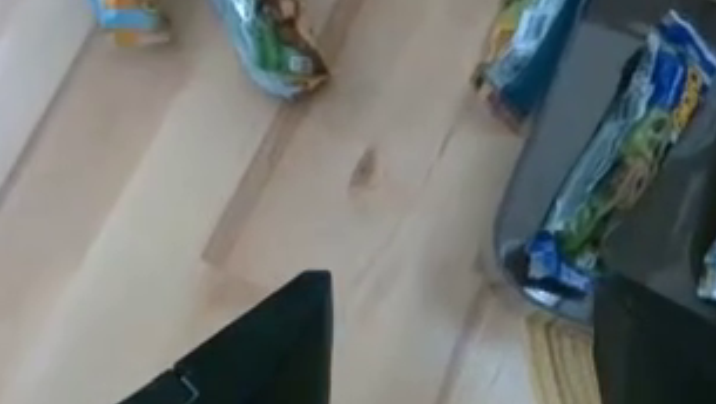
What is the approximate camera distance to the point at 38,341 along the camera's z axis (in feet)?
1.07

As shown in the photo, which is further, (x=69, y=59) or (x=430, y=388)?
(x=69, y=59)

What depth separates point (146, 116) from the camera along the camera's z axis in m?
0.35

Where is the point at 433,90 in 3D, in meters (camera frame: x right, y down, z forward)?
(0.035, -0.052, 0.350)

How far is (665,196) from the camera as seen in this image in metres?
0.34

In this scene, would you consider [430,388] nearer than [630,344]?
No

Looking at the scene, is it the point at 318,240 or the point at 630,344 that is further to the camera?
the point at 318,240

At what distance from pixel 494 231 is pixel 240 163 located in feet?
0.38

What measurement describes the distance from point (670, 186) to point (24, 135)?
29.0 cm

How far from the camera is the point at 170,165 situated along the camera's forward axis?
343mm

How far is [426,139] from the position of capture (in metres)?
0.34

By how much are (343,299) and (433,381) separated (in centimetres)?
5.1

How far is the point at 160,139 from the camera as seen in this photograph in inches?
13.60

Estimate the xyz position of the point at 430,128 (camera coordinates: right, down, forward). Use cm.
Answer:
(3.4, -3.4, 34.6)

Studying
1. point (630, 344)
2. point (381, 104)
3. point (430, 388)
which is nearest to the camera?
point (630, 344)

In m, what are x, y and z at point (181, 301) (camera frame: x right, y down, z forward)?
(-0.075, 0.042, 0.330)

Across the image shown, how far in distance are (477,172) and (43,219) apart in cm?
19.2

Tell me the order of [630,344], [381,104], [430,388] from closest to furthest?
[630,344], [430,388], [381,104]

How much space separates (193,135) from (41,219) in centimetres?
7.5

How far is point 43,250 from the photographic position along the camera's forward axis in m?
0.34

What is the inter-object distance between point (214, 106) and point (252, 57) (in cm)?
3.0

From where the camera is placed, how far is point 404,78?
35.1 centimetres

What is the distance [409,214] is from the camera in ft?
1.11
